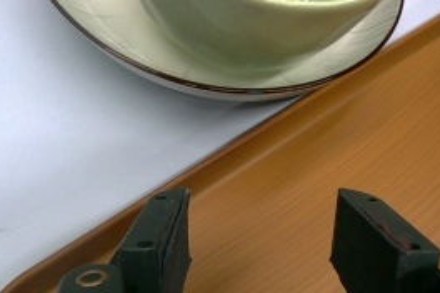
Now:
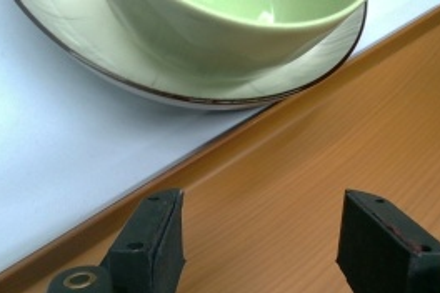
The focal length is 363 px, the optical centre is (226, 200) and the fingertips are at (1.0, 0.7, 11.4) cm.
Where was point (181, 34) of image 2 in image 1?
[210, 20]
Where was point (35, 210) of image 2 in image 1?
[71, 205]
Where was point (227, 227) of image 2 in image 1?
[251, 227]
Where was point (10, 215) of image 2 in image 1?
[47, 210]
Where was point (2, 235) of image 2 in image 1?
[39, 230]
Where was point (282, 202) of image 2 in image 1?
[313, 199]
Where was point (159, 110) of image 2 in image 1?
[190, 104]
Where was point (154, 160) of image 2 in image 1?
[185, 155]
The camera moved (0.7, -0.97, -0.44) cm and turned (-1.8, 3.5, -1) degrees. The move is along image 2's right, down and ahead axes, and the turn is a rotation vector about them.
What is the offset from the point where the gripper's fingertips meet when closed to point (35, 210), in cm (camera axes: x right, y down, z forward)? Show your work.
In image 1: (71, 205)
Lens distortion: small
Without the rotation = (71, 205) rotated by (1.8, -3.5, 1) degrees = (44, 191)
Disparity in y = 191 - 210 = -19 px
Pixels from centre = 191 - 200 = -9 px
Depth = (focal length * move down - pixels from centre * move ahead) / disparity = (363 * (-0.97) - (-9) * (-0.44)) / (-19) = (-352.11 - 3.96) / (-19) = -356.07 / (-19) = 18.7 cm
Right of the camera = (x - centre x) * depth / focal length = (35 - 226) * 18.7 / 363 = -9.8 cm
Down from the camera = (y - centre y) * depth / focal length = (210 - 200) * 18.7 / 363 = 0.5 cm
From the fingertips = (right, down, depth) - fingertips = (-9.8, 0.5, 18.7) - (1.0, 0.7, 11.4) = (-10.8, -0.2, 7.3) cm
Is that point where the fingertips would close? no
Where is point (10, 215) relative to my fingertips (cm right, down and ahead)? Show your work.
In image 1: (47, 210)
Lens distortion: small
Without the rotation = (47, 210) rotated by (1.8, -3.5, 1) degrees = (19, 195)
Disparity in y = 195 - 215 = -20 px
Pixels from centre = 195 - 200 = -5 px
Depth = (focal length * move down - pixels from centre * move ahead) / disparity = (363 * (-0.97) - (-5) * (-0.44)) / (-20) = (-352.11 - 2.2) / (-20) = -354.31 / (-20) = 17.7 cm
Right of the camera = (x - centre x) * depth / focal length = (10 - 226) * 17.7 / 363 = -10.5 cm
Down from the camera = (y - centre y) * depth / focal length = (215 - 200) * 17.7 / 363 = 0.7 cm
From the fingertips = (right, down, depth) - fingertips = (-10.5, 0.7, 17.7) - (1.0, 0.7, 11.4) = (-11.5, 0.0, 6.3) cm
Is that point where the fingertips would close? no
